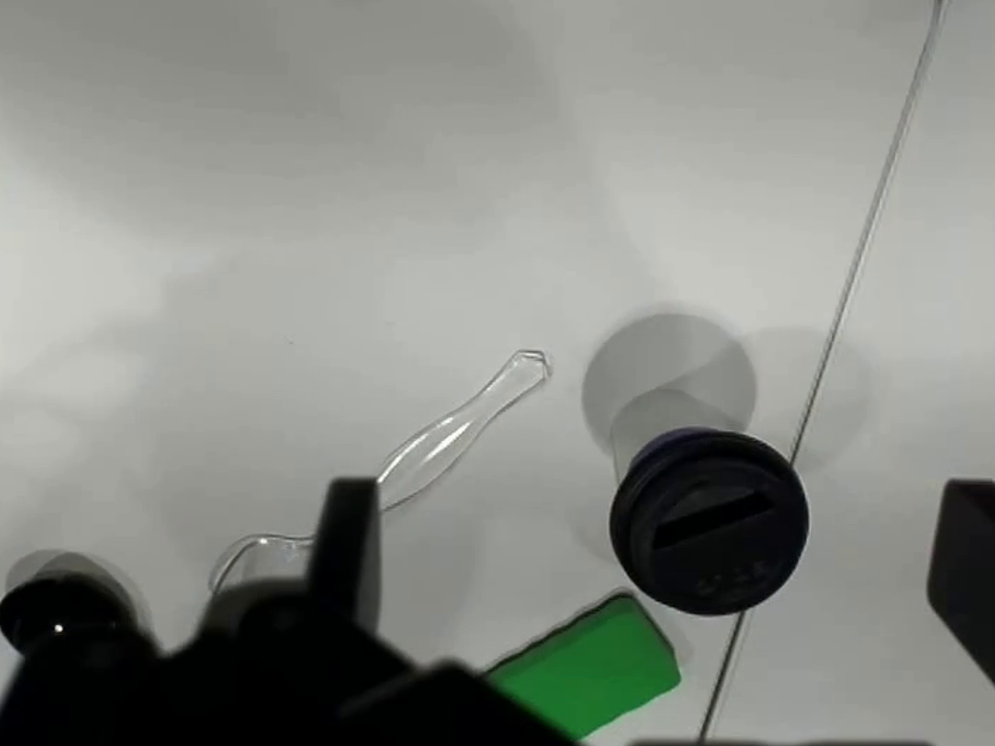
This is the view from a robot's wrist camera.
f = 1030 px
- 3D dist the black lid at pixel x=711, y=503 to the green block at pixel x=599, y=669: 166 mm
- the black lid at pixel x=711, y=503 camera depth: 401 mm
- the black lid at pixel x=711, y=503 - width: 76 mm
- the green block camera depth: 533 mm
